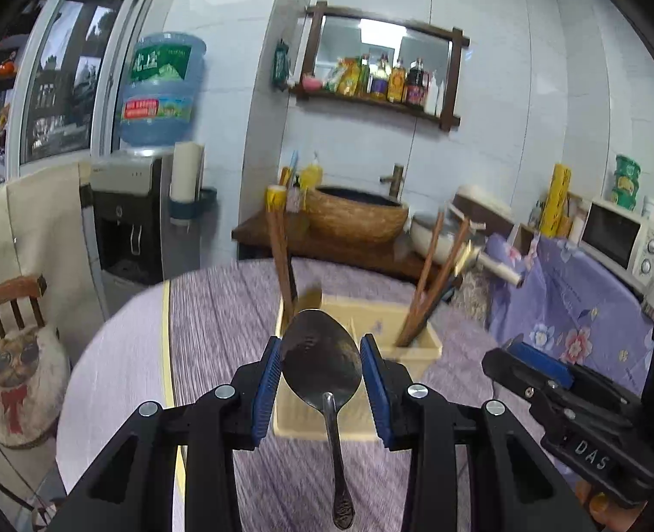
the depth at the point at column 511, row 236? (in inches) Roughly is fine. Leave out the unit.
46

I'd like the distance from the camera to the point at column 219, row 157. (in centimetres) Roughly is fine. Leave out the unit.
80

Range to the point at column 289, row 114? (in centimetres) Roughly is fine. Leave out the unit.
107

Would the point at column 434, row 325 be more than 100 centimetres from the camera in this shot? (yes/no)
No.

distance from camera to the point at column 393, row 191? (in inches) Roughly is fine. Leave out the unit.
43

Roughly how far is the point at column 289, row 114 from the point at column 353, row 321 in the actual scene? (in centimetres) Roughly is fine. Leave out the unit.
113

